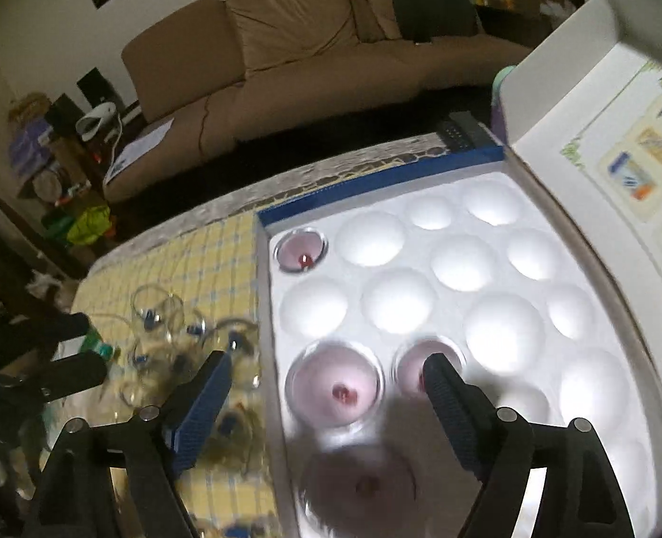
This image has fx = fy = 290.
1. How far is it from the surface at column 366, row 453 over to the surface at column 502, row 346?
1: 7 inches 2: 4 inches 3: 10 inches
2: 4 inches
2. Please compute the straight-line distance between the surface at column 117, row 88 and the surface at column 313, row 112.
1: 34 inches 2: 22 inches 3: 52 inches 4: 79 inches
3: 52 inches
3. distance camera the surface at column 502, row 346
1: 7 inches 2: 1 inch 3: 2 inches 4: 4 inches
1: 7 inches
